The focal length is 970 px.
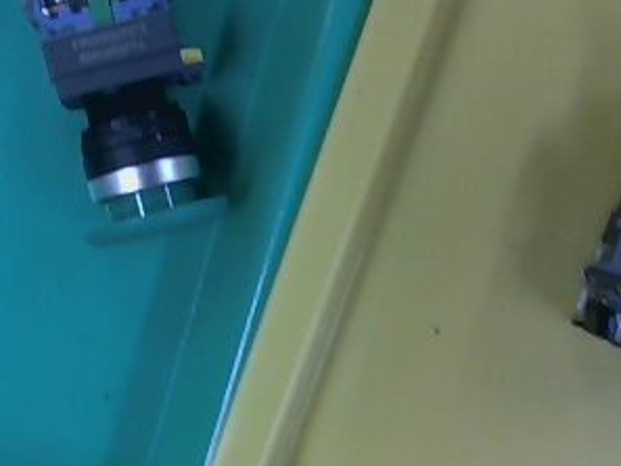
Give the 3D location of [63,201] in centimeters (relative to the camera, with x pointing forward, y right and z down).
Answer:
(26.5, -6.8, -0.9)

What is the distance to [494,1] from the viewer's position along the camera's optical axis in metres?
0.278

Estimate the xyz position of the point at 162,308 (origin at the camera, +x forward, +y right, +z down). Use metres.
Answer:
(0.271, -0.042, 0.021)

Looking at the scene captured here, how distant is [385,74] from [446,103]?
3.7 centimetres

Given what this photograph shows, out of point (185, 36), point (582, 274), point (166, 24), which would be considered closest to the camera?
point (166, 24)

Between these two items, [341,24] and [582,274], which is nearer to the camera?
[341,24]

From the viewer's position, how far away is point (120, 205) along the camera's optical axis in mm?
238

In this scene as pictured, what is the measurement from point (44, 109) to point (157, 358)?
0.248ft

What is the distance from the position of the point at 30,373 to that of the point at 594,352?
162 millimetres

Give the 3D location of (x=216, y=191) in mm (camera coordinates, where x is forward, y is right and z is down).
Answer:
(271, -26, -12)

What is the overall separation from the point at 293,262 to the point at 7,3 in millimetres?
104

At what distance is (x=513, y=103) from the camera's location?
282 mm

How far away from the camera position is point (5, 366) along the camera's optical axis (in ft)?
0.870

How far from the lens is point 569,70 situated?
283 millimetres

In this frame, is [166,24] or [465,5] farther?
[465,5]

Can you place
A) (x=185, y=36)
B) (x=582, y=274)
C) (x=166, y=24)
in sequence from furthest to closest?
1. (x=582, y=274)
2. (x=185, y=36)
3. (x=166, y=24)

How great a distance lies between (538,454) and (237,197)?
4.59 inches

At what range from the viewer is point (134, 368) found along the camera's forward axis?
0.271 metres

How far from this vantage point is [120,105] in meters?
0.239

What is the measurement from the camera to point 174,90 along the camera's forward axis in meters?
0.268

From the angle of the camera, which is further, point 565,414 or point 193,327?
point 565,414

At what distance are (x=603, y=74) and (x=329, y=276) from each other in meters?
0.099

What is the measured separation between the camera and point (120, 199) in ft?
0.780
